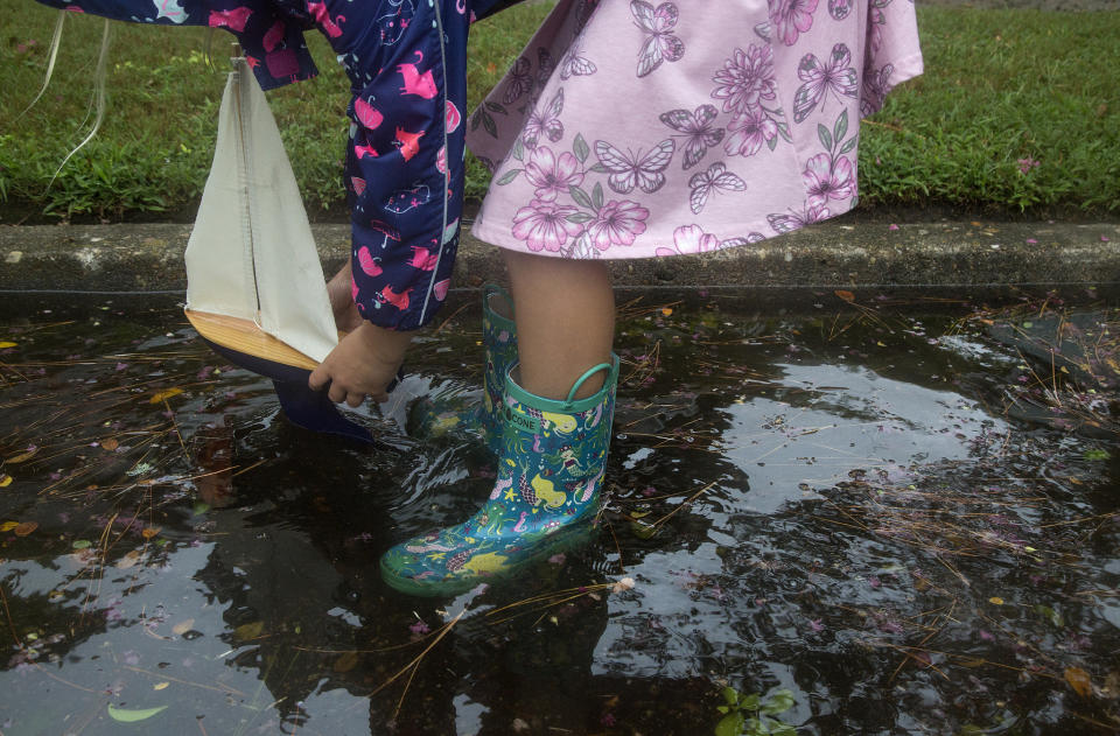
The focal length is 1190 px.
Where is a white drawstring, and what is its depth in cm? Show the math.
Pixel: (49, 60)
Opposite edges: (18, 119), (65, 11)
Apparent span = sqrt((65 - 18)^2 + (119 - 11)^2) = 118 px
Physical span: about 7.7 cm
Distance = focal length * physical span / apparent span = 1190 * 7.7 / 118 = 77.7 cm
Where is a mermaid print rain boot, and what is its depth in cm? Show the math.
Pixel: (519, 492)
Opposite edges: (424, 595), (617, 357)
Apparent span = sqrt((617 - 424)^2 + (595 - 357)^2) = 306 px
Physical span: about 22.2 cm
Distance = focal length * physical span / apparent span = 1190 * 22.2 / 306 = 86.3 cm
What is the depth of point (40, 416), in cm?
103.3
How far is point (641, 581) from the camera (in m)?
0.860
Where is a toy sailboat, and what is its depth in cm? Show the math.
Pixel: (263, 261)
Opposite edges: (235, 58), (294, 422)
Apparent span = sqrt((294 - 235)^2 + (422 - 58)^2) = 369 px
Physical span: about 28.1 cm
Distance = focal length * physical span / apparent span = 1190 * 28.1 / 369 = 90.6 cm
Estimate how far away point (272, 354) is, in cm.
91.5
